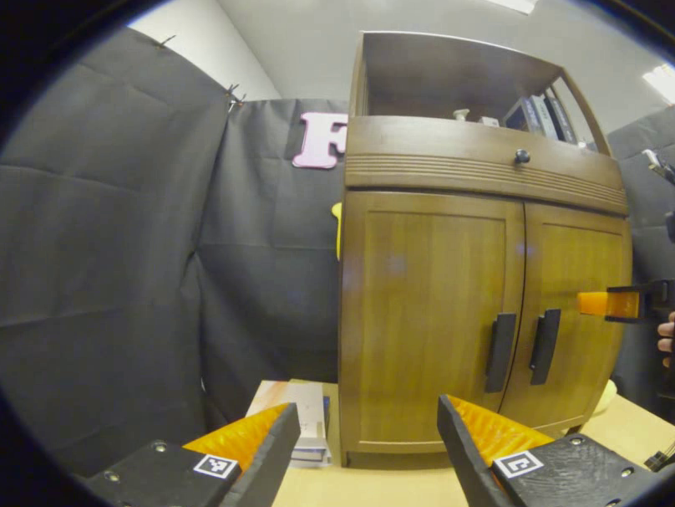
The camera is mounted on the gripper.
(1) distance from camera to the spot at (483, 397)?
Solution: It's about 35 cm away.
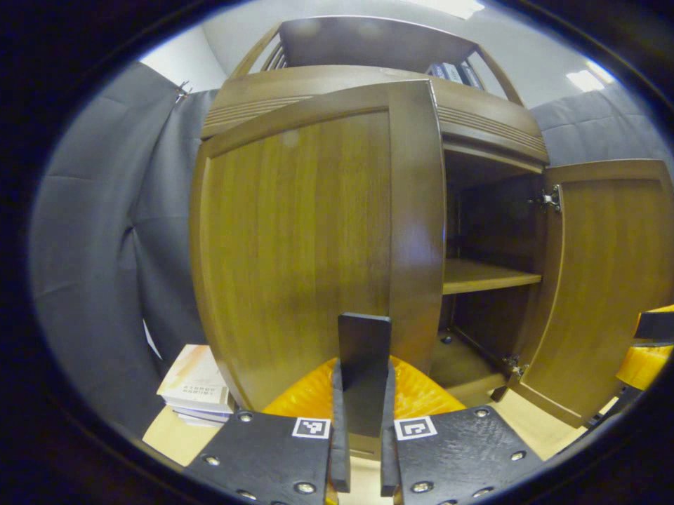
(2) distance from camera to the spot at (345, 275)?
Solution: It's about 16 cm away.
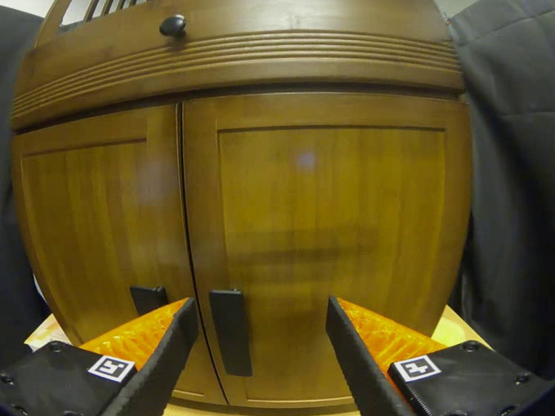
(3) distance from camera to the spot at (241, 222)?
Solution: It's about 23 cm away.
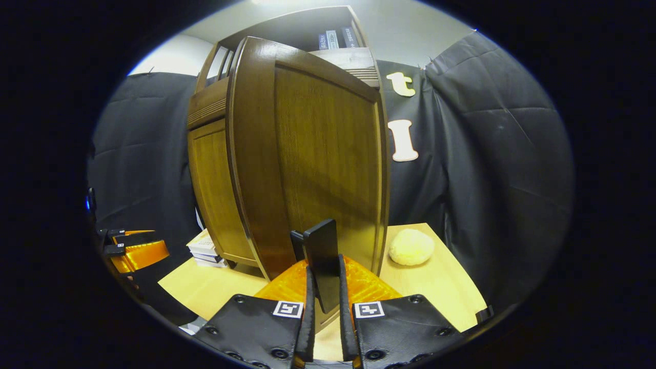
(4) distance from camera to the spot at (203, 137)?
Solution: It's about 34 cm away.
